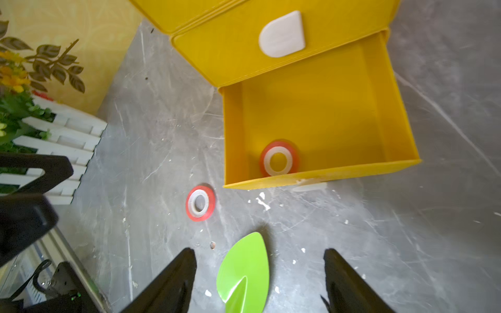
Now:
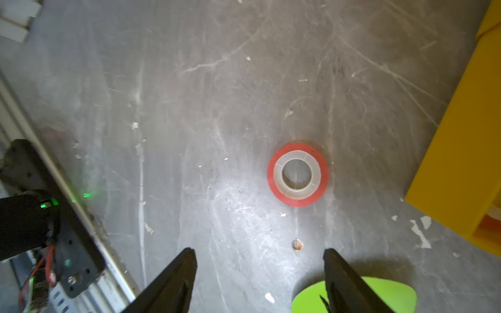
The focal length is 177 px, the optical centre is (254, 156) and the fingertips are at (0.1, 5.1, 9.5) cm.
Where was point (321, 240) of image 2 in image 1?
[222, 234]
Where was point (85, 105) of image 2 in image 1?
[99, 222]
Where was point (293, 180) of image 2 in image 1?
[200, 208]
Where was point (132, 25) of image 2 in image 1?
[120, 170]
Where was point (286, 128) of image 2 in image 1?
[192, 183]
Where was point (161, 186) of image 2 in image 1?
[139, 249]
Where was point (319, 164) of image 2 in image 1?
[206, 192]
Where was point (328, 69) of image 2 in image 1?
[201, 148]
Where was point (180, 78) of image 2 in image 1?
[143, 183]
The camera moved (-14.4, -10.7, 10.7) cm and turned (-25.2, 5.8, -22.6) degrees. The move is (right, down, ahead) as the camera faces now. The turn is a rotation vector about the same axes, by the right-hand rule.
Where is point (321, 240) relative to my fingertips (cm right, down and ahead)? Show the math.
In image 1: (222, 234)
Lens distortion: small
With the camera's turn undone = (222, 234) rotated by (25.2, -5.8, 22.6) degrees = (195, 134)
Disparity in x = 195 - 321 = -126 px
Pixels from centre = 195 - 254 = -59 px
Depth = (focal length * move right - pixels from centre * move ahead) / disparity = (177 * (-14.4) - (-59) * 10.7) / (-126) = (-2548.8 - (-631.3)) / (-126) = -1917.5 / (-126) = 15.2 cm
Right of the camera: about 5.8 cm
Down from the camera: about 6.7 cm
From the fingertips = (right, down, depth) - fingertips = (5.8, 6.7, 15.2) - (0.1, 5.1, 9.5) = (5.7, 1.6, 5.7) cm
If I closed now, would that point be between the fingertips? no
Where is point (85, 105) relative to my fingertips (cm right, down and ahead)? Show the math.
In image 1: (99, 222)
Lens distortion: small, but non-square pixels can throw off triangulation
Depth: about 21.1 cm
Right of the camera: about -20.3 cm
Down from the camera: about -5.8 cm
From the fingertips = (right, down, depth) - fingertips = (-20.3, -5.8, 21.1) - (0.1, 5.1, 9.5) = (-20.4, -10.9, 11.6) cm
If I closed now, would that point be between the fingertips? no
